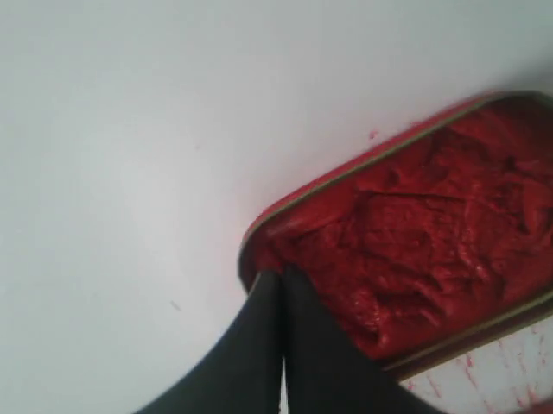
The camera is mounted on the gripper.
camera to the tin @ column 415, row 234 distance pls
The distance from the camera to the tin @ column 415, row 234 is 0.168 meters.
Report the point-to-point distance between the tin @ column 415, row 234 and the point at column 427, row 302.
As the crow flies, the tin @ column 415, row 234 to the point at column 427, row 302 is 0.029 meters.
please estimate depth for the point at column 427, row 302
From where the picture was taken, the point at column 427, row 302 is about 0.173 meters away.
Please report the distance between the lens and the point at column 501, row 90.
Relative to the camera, the point at column 501, row 90 sits at a depth of 0.162 meters.
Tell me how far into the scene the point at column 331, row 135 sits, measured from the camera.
The range from the camera to the point at column 331, row 135 is 0.169 meters.
